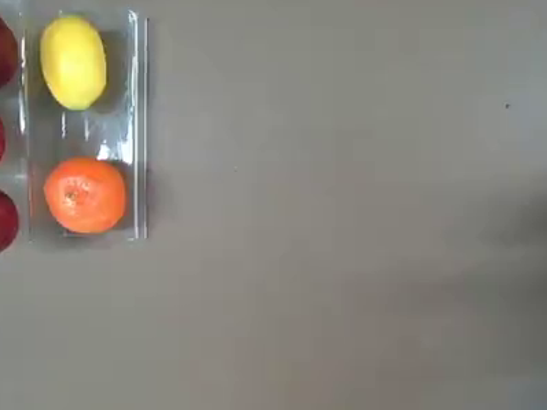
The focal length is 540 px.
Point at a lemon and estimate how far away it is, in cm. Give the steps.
Pixel: (73, 59)
Endpoints: (74, 15), (74, 110)
Apparent size = 110 - 15 = 95 px
Actual size ≈ 8.3 cm
Depth = focal length × actual size / apparent size = 540 × 8.3 / 95 = 47.2 cm
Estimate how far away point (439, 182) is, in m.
0.572
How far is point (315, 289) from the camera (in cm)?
59.7
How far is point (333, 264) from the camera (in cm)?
59.1
